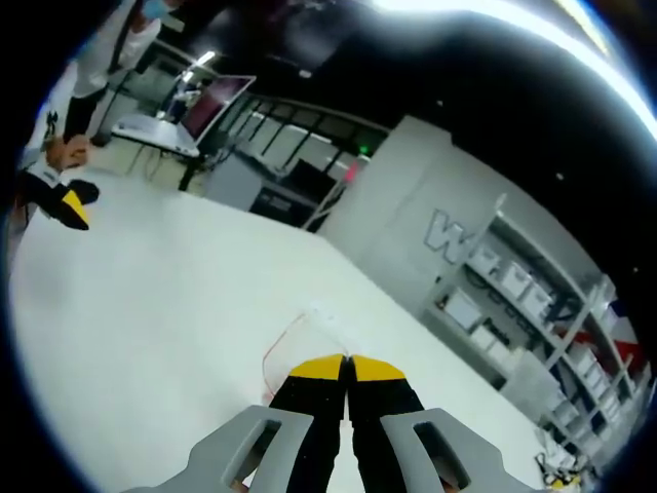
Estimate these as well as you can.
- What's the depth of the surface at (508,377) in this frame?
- 1402 mm
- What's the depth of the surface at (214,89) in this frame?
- 461 mm
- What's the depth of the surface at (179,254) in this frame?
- 312 mm
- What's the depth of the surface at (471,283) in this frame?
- 2262 mm
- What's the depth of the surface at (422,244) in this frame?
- 2562 mm
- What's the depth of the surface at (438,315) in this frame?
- 1885 mm
